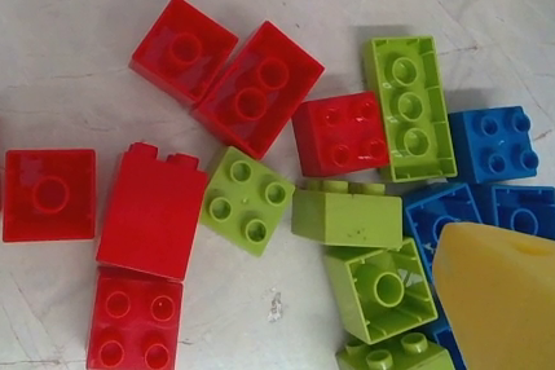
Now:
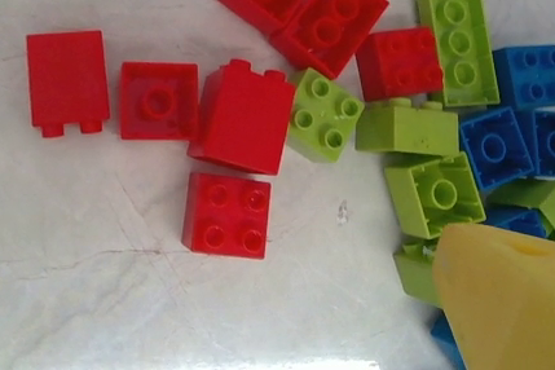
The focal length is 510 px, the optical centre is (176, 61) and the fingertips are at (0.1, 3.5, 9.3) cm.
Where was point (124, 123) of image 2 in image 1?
[10, 221]
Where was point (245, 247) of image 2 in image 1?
[147, 365]
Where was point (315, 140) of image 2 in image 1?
[235, 231]
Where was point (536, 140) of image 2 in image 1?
[497, 220]
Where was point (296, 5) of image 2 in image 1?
[215, 75]
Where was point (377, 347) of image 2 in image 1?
out of view
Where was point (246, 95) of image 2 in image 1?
[148, 187]
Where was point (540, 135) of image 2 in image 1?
[501, 214]
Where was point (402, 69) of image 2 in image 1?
[340, 144]
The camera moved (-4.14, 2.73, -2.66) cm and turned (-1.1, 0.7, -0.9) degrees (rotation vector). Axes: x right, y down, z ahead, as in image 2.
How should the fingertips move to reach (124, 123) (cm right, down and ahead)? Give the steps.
Same point in image 1: (10, 221)
Lens distortion: small
Corrected for the turn = (10, 221) rotated by (1.1, -0.7, 0.9) degrees = (2, 208)
Disparity in x = 2 - 124 = -122 px
Pixels from centre = 2 - 176 = -174 px
Depth = (focal length × move right - pixels from centre × move ahead) / disparity = (510 × (-4.14) - (-174) × (-2.66)) / (-122) = (-2111.4 - 462.84) / (-122) = -2574.24 / (-122) = 21.1 cm
Right of the camera = (x - centre x) × depth / focal length = (124 - 176) × 21.1 / 510 = -2.2 cm
Down from the camera = (y - centre y) × depth / focal length = (123 - 61) × 21.1 / 510 = 2.6 cm
Offset = (right, down, depth) - fingertips = (-2.2, 2.6, 21.1) - (0.1, 3.5, 9.3) = (-2.3, -0.9, 11.8) cm
Would closing now pinch that exact spot? no
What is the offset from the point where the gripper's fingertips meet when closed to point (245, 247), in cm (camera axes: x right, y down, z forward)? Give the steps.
Same point in image 1: (147, 365)
Lens distortion: small
Corrected for the turn = (147, 365) rotated by (1.1, -0.7, 0.9) degrees = (136, 352)
Disparity in x = 136 - 245 = -109 px
Pixels from centre = 136 - 176 = -40 px
Depth = (focal length × move right - pixels from centre × move ahead) / disparity = (510 × (-4.14) - (-40) × (-2.66)) / (-109) = (-2111.4 - 106.4) / (-109) = -2217.8 / (-109) = 20.3 cm
Right of the camera = (x - centre x) × depth / focal length = (245 - 176) × 20.3 / 510 = 2.7 cm
Down from the camera = (y - centre y) × depth / focal length = (247 - 61) × 20.3 / 510 = 7.4 cm
Offset = (right, down, depth) - fingertips = (2.7, 7.4, 20.3) - (0.1, 3.5, 9.3) = (2.6, 3.9, 11.0) cm
Would closing now pinch that exact spot? no
